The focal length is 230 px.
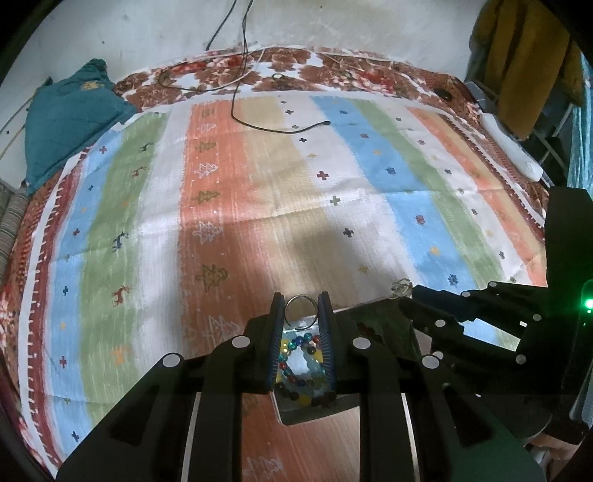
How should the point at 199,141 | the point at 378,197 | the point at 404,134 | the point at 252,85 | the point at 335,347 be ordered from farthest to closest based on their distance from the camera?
the point at 252,85 → the point at 404,134 → the point at 199,141 → the point at 378,197 → the point at 335,347

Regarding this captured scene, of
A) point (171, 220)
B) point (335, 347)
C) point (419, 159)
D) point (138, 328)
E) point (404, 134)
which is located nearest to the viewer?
point (335, 347)

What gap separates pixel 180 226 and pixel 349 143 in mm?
350

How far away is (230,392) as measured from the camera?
5.2 cm

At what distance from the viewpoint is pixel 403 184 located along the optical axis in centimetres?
37.7

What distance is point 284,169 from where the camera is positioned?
364 millimetres

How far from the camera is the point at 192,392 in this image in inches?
2.34

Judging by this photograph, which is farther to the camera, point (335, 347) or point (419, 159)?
point (419, 159)

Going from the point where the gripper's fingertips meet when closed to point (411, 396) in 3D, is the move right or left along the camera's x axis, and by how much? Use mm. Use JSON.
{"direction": "right", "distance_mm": 38}

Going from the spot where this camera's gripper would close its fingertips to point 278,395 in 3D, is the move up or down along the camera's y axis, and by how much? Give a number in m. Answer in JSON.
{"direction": "down", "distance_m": 0.115}

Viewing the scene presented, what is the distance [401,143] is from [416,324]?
1.540 ft

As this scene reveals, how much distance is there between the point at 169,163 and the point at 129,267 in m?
0.205

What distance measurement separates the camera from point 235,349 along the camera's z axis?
7.2 cm

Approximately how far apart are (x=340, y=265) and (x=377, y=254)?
58mm

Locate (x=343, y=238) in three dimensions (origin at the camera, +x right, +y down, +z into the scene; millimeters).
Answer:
(58, -8, 308)

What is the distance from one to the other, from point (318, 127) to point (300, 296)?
36.4 centimetres

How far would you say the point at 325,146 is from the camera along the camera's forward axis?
41.1cm

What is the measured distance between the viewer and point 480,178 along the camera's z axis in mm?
466

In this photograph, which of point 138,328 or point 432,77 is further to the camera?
point 432,77

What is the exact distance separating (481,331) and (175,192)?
1.718ft

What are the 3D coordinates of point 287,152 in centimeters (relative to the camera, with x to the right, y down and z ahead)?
(-2.4, -16.8, 38.9)

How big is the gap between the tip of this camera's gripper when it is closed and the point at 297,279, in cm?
14.2

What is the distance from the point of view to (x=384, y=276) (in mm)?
284

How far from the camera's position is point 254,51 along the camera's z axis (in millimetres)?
605

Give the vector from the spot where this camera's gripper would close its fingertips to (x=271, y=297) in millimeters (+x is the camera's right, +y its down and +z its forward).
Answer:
(-33, 25, 124)

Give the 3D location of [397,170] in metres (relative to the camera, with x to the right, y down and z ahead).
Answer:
(0.190, -0.145, 0.399)
